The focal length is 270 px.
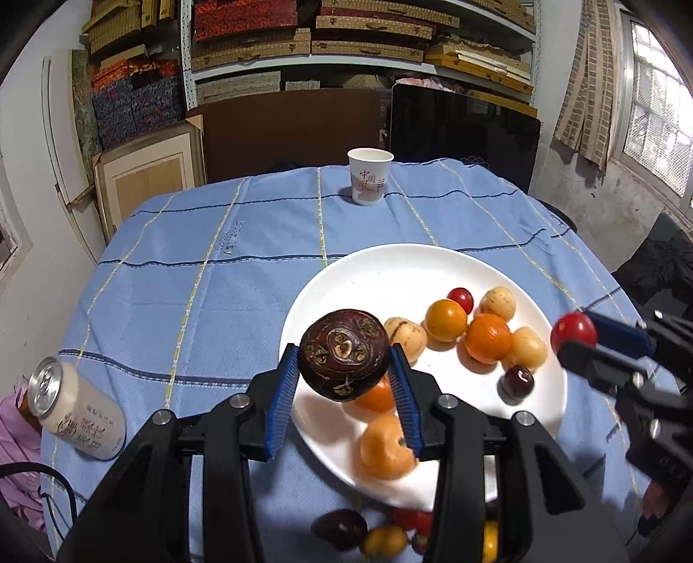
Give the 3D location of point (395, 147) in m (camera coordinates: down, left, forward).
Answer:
(-0.654, -0.248, 1.120)

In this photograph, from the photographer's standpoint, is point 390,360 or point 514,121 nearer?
point 390,360

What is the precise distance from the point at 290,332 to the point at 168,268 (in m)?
0.23

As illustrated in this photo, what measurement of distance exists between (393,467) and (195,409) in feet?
0.54

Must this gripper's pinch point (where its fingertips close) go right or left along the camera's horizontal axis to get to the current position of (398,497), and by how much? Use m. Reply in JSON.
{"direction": "right", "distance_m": 0.033}

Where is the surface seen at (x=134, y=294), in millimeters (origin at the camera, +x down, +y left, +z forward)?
(11, 265, 265)

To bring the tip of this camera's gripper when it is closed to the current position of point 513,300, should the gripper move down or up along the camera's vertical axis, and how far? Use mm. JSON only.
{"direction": "up", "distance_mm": 21}

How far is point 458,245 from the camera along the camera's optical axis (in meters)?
0.36

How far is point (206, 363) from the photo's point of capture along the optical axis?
0.22 meters

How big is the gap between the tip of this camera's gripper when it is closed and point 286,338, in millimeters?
79

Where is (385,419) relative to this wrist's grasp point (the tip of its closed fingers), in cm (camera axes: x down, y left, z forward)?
(5.1, -2.7, 2.3)

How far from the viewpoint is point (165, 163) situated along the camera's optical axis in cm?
92.0

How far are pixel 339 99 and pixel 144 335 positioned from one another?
119.5 centimetres

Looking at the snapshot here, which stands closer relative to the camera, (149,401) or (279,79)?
(149,401)

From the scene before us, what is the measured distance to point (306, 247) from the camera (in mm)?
342

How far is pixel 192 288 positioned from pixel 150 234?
0.19 metres

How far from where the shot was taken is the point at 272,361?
223mm

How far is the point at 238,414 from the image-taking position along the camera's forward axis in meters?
0.07

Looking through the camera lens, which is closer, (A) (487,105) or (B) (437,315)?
(B) (437,315)

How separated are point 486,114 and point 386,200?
1159 mm

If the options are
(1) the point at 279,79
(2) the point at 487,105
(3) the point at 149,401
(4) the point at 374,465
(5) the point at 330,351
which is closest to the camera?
(5) the point at 330,351

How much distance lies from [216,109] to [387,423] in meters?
1.29

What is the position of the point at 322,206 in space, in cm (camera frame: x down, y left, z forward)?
(-12.9, 3.3, 42.1)

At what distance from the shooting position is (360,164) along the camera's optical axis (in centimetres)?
37.3

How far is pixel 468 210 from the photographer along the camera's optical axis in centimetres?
43.2

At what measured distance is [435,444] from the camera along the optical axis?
0.06 metres

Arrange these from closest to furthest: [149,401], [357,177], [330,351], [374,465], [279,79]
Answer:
[330,351] < [374,465] < [149,401] < [357,177] < [279,79]
